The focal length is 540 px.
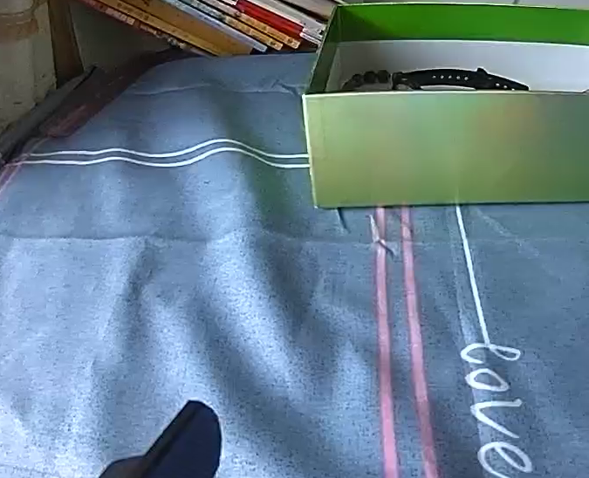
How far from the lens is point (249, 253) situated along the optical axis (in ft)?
0.943

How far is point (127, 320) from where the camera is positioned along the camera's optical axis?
266mm

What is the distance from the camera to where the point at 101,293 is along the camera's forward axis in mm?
286

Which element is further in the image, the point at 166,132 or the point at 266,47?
the point at 266,47

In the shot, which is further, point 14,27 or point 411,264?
point 14,27

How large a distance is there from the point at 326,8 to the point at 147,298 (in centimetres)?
37.8

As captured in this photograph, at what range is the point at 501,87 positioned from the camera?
1.299 feet

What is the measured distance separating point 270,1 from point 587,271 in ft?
1.360

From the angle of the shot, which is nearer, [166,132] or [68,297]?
[68,297]

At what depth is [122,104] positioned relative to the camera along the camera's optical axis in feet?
1.636

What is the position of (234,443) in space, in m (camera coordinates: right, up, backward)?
(-0.027, -0.080, -0.202)

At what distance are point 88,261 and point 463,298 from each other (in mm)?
219

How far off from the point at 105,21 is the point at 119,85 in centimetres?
10.5

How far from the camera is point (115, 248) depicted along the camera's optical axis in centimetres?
31.7

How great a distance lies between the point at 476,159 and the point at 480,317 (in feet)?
0.316

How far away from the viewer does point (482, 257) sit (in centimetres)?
26.6

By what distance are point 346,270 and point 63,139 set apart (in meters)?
0.325

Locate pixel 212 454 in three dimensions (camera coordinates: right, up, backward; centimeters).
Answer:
(-1.9, -4.4, -10.6)

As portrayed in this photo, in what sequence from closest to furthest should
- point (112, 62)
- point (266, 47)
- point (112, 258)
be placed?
point (112, 258), point (266, 47), point (112, 62)

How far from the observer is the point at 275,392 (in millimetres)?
219

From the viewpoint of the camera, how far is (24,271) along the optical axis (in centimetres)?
31.5

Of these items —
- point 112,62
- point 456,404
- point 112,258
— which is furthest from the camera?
point 112,62

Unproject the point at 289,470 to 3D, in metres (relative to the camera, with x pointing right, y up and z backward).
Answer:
(-0.005, -0.086, -0.188)
